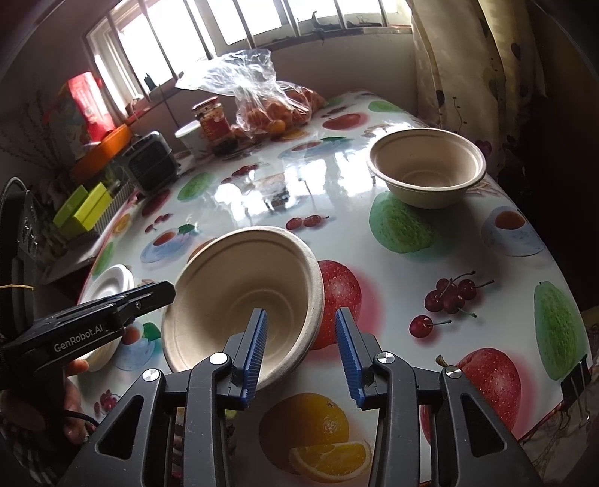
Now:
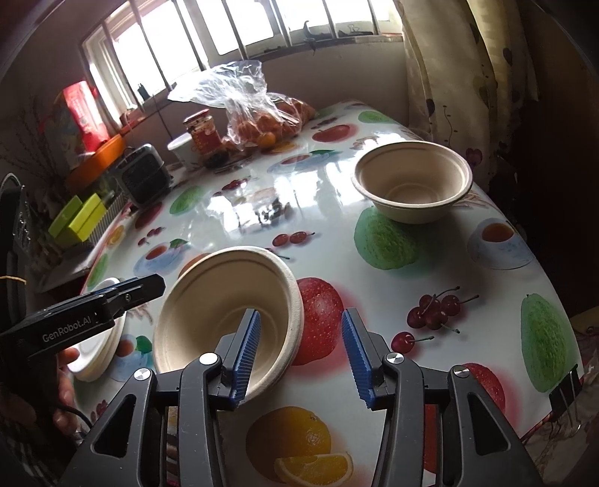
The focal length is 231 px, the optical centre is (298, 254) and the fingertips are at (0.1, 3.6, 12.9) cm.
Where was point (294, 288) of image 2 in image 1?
[314, 266]
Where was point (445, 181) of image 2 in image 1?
[458, 168]
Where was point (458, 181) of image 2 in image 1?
[472, 168]
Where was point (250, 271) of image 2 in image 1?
[265, 251]
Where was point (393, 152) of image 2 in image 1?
[406, 138]
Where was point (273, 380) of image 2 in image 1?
[289, 367]
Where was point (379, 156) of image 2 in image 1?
[392, 141]
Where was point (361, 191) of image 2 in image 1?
[377, 173]
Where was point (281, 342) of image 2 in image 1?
[299, 325]
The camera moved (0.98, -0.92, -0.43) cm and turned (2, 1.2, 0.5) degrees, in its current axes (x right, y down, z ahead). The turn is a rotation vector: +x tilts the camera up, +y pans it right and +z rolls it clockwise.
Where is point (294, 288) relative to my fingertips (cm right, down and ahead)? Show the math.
Same point in image 1: (314, 266)
Lens distortion: small
With the camera's turn undone = (314, 266) rotated by (-2, -1.2, -0.5) degrees = (309, 274)
Disparity in x = 309 - 294 = 15 px
Pixels from centre = 309 - 298 = 11 px
Depth = (focal length · move right - pixels from centre · move ahead) / disparity = (231 · 0.98 - 11 · (-0.43)) / 15 = (226.38 - (-4.73)) / 15 = 231.11 / 15 = 15.4 cm
Right of the camera = (x - centre x) · depth / focal length = (294 - 298) · 15.4 / 231 = -0.3 cm
Down from the camera = (y - centre y) · depth / focal length = (288 - 254) · 15.4 / 231 = 2.3 cm
From the fingertips = (right, down, depth) - fingertips = (-0.3, 2.3, 15.4) - (0.1, 3.6, 12.9) = (-0.4, -1.3, 2.5) cm
Would the fingertips close on that exact spot? no
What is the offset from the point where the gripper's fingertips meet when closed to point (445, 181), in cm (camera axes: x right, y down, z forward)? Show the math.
Same point in image 1: (458, 168)
Lens distortion: too large to triangulate
Depth ≈ 21.6 cm
Right of the camera ≈ 16.8 cm
Down from the camera ≈ -8.4 cm
From the fingertips = (right, down, depth) - fingertips = (16.8, -8.4, 21.6) - (0.1, 3.6, 12.9) = (16.7, -12.0, 8.7) cm
Would the fingertips close on that exact spot? no
